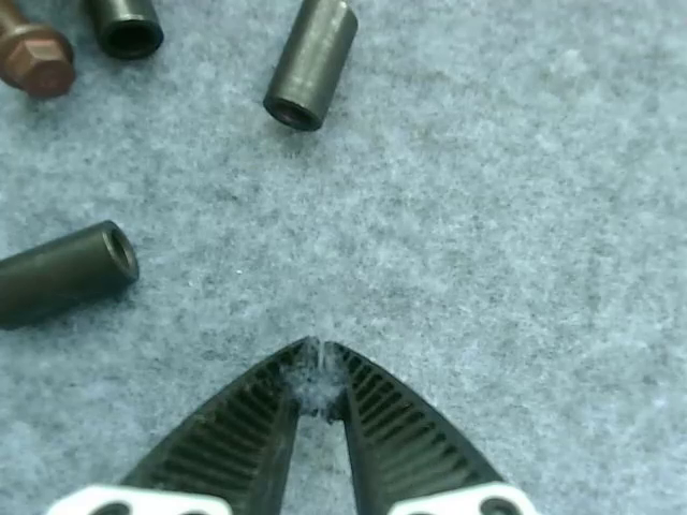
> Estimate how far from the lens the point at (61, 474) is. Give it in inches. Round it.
5 inches
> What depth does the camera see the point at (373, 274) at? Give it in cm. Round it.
14 centimetres
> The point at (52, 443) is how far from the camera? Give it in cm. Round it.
13 centimetres
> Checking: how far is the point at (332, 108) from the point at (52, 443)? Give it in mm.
121 millimetres
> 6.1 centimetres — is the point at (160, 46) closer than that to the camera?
no
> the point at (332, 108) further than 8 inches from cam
no
